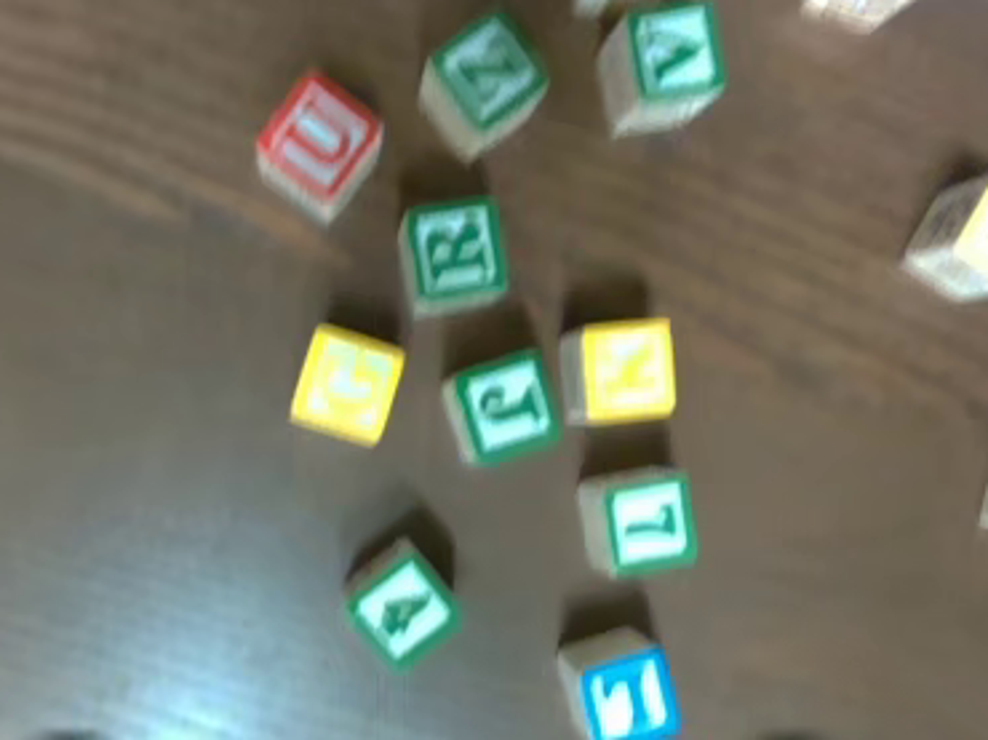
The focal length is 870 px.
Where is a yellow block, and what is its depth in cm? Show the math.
Location: (623, 348)
Endpoints: (624, 320), (632, 419)
Size in pixels = √((632 - 624)² + (419 - 320)²) = 99 px
Real size ≈ 3.2 cm
Distance from the camera = focal length · real size / size in pixels = 870 · 3.2 / 99 = 28.1 cm
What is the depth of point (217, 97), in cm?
29.8
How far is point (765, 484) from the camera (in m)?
0.326
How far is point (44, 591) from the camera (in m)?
0.303
